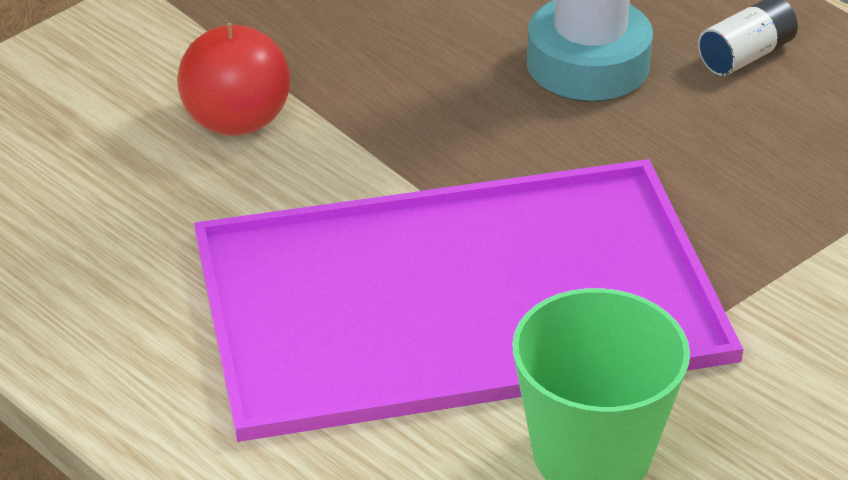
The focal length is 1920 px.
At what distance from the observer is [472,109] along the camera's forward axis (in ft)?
4.056

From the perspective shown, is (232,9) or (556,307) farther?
(232,9)

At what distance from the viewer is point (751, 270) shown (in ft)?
3.671

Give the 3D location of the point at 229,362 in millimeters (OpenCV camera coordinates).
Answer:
(-106, 67, 1046)

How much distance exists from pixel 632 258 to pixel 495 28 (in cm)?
25.1

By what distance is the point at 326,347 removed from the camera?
1.065 metres

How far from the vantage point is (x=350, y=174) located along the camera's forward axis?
1.186 metres

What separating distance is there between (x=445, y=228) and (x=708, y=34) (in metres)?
0.242

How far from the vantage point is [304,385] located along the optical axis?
1.043 meters

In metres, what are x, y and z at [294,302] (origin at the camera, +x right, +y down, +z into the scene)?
(-0.074, 0.036, 1.093)

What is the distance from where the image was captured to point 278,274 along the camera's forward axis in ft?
3.646

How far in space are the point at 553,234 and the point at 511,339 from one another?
0.094 meters

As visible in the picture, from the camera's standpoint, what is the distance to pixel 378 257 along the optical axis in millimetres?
1123

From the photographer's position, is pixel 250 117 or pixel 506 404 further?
pixel 250 117

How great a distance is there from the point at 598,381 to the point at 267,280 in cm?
21.0

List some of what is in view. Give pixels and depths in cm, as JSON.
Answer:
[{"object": "tray", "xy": [434, 291], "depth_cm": 110.0}, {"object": "battery", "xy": [747, 36], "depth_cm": 124.9}]

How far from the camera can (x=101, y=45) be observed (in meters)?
1.290

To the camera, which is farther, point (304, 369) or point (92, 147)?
point (92, 147)
